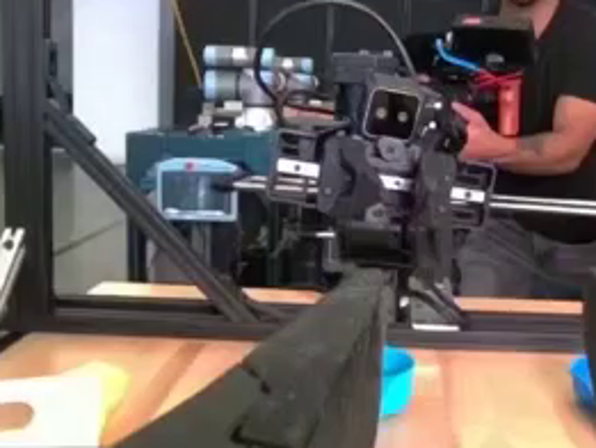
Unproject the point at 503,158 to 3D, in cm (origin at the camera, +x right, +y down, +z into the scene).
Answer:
(34.6, -10.9, 120.8)

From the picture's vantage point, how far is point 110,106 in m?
4.97

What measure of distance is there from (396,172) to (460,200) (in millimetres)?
66

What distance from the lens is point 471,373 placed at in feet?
2.32

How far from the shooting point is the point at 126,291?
3.010ft

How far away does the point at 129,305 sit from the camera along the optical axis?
0.84 m

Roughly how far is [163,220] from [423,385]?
31.3 centimetres

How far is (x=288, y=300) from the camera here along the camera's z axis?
852mm

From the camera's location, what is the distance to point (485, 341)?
0.76m

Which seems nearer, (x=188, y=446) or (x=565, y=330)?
(x=188, y=446)

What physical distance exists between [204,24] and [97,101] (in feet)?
3.62

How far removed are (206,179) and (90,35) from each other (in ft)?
8.84

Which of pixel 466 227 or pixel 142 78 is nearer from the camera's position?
pixel 466 227

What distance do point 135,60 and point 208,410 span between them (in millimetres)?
5071

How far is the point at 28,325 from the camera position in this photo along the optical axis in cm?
81.5

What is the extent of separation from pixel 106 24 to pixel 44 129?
442.4 cm

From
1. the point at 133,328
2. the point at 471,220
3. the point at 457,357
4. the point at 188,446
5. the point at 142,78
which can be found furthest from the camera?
the point at 142,78

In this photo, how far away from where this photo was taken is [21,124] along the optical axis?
2.533 feet

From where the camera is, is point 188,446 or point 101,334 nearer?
point 188,446

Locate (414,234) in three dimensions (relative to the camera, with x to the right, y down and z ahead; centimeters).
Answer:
(9.4, 0.8, 58.6)

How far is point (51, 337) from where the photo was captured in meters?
0.80

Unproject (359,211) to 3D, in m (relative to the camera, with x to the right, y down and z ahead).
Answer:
(0.048, -0.010, 0.565)

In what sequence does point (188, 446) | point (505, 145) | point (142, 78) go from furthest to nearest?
1. point (142, 78)
2. point (505, 145)
3. point (188, 446)
